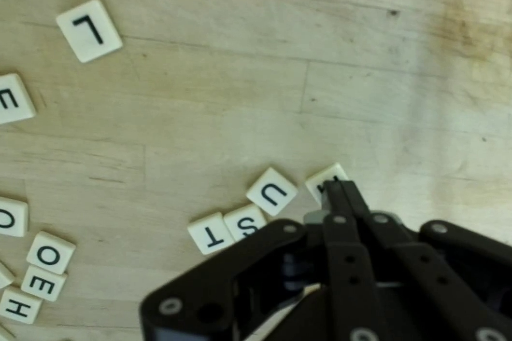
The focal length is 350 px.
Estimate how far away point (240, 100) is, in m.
0.156
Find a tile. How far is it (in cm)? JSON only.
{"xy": [84, 23], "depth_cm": 13.9}
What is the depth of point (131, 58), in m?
0.147
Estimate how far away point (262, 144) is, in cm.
16.4
